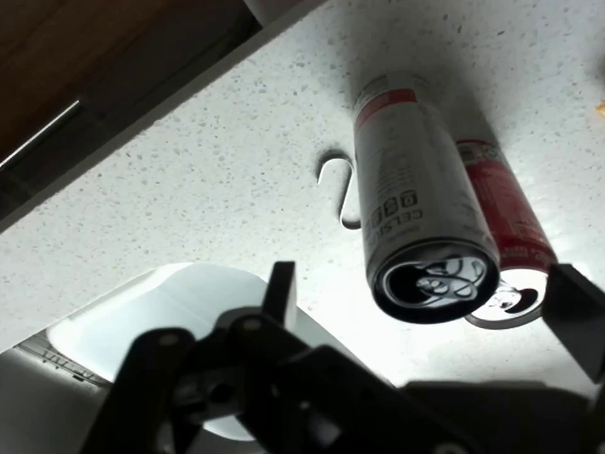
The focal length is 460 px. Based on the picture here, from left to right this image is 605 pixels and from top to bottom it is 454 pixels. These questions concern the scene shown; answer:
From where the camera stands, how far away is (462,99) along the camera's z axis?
0.299 metres

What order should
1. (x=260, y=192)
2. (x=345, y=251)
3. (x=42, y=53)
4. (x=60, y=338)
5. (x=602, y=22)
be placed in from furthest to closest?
(x=42, y=53)
(x=60, y=338)
(x=345, y=251)
(x=260, y=192)
(x=602, y=22)

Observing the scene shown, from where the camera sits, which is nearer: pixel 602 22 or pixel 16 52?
pixel 602 22

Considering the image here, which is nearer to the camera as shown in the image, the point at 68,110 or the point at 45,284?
the point at 45,284

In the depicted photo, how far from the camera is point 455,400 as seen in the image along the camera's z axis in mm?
89

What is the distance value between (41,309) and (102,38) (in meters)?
0.941

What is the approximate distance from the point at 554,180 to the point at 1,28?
1.345m

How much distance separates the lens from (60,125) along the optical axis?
59.6 cm

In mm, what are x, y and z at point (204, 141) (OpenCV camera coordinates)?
(-68, -60, 329)

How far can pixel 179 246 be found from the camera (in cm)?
40.1

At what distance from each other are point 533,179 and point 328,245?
17.0 cm

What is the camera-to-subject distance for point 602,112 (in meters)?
0.282

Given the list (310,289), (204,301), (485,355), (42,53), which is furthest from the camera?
(42,53)

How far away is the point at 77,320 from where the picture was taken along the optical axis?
0.510m

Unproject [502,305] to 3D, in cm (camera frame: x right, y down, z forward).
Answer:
(11.2, 4.4, 25.2)

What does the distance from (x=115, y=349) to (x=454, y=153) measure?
1.782 feet

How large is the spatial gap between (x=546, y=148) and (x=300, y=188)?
0.592 feet

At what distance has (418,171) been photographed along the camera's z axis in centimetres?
20.4

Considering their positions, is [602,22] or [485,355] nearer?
[602,22]

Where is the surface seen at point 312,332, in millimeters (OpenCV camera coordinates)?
(11, 111, 486)

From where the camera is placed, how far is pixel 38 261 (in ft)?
1.377

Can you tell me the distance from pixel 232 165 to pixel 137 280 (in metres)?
0.182

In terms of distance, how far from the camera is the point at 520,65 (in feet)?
0.927
